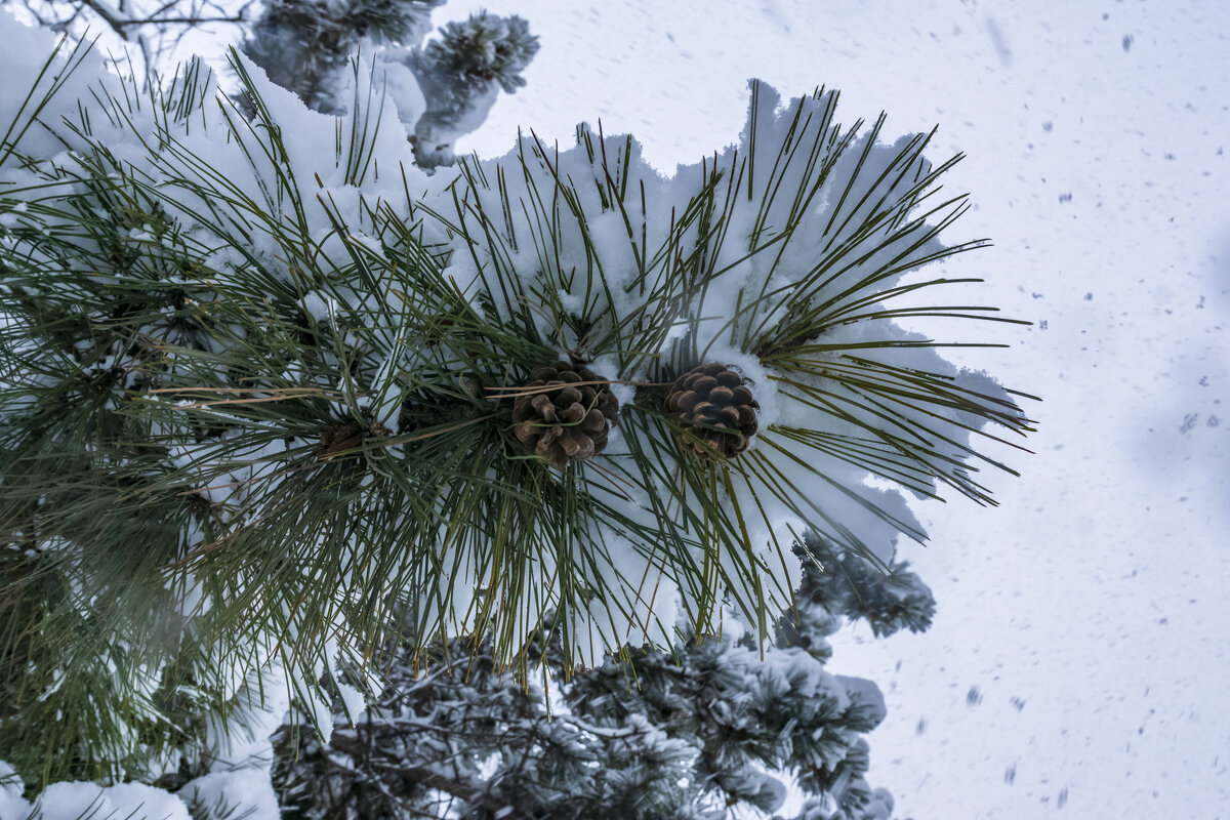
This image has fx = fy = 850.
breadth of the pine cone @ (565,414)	0.049 m.
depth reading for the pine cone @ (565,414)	0.406 m.
